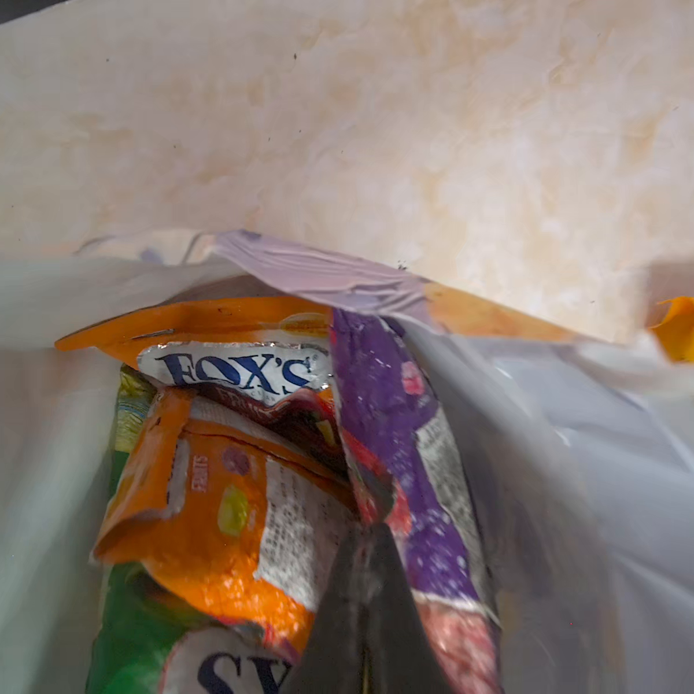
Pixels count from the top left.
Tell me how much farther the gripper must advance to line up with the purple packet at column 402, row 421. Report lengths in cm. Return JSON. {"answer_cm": 3}
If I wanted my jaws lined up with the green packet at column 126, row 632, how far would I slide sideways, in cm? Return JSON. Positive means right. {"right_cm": -8}
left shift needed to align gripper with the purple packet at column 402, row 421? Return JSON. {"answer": false}
